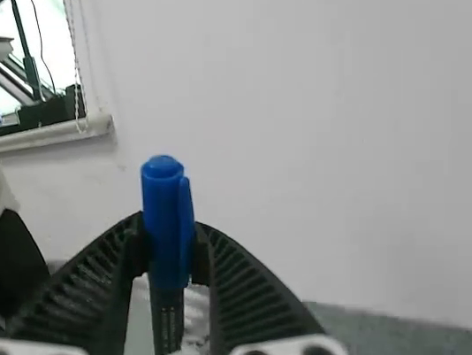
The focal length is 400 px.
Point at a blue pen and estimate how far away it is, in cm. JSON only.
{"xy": [166, 192], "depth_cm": 11.1}
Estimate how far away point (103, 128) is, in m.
0.632
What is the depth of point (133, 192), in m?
0.639
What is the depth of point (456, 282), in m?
0.382
